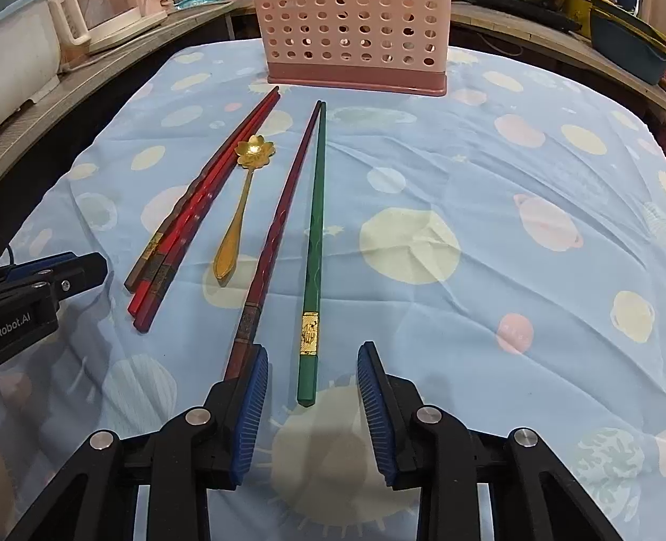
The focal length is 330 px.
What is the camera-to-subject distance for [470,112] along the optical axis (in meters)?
0.244

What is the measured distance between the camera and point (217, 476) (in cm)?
6.2

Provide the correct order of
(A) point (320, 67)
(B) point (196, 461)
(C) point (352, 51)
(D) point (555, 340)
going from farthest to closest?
1. (A) point (320, 67)
2. (C) point (352, 51)
3. (D) point (555, 340)
4. (B) point (196, 461)

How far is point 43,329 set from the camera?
84mm

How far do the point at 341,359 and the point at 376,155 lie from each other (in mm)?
139

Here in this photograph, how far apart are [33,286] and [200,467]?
0.297 feet

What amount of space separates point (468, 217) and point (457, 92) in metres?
0.176

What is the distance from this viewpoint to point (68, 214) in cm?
20.7

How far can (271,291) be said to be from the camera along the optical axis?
15.5 centimetres

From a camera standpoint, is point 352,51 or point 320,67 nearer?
point 352,51

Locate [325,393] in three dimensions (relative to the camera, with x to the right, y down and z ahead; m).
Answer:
(-0.002, 0.049, 0.126)

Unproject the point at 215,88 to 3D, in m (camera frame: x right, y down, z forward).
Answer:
(-0.128, -0.204, 0.310)

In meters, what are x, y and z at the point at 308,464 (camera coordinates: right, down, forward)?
(-0.008, 0.074, 0.109)

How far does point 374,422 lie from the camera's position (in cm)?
9.1

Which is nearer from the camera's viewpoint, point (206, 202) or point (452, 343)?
point (452, 343)

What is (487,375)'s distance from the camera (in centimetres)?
12.4

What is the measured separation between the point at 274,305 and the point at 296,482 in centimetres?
8.0

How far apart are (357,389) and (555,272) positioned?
0.123 m

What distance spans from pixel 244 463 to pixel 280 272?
0.336 feet

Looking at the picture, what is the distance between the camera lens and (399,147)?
0.214 metres

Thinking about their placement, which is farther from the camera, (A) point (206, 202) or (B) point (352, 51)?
(B) point (352, 51)

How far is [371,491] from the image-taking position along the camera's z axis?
0.334 ft

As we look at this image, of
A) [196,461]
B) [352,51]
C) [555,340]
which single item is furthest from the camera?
[352,51]
